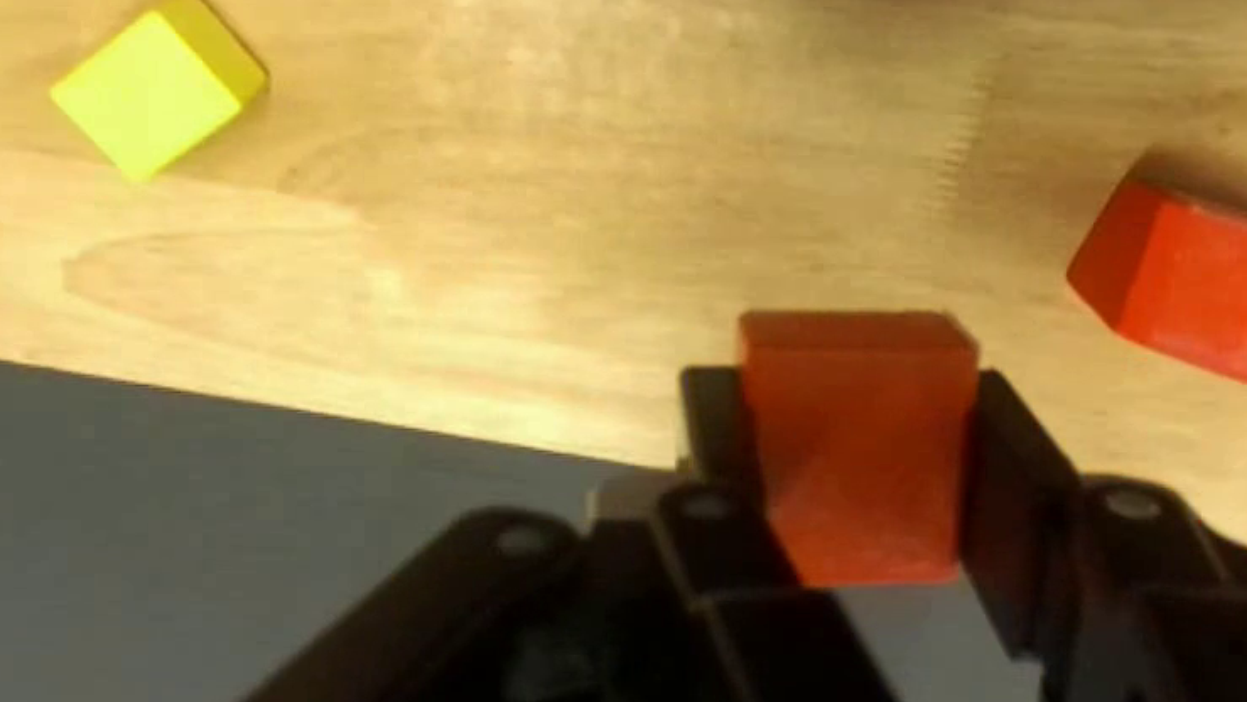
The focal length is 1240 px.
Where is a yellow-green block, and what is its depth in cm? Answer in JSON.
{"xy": [166, 85], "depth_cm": 27.5}
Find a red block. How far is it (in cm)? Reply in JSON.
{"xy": [856, 380], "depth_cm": 15.3}
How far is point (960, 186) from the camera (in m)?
0.291
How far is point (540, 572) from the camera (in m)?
0.114
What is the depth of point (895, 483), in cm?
15.7
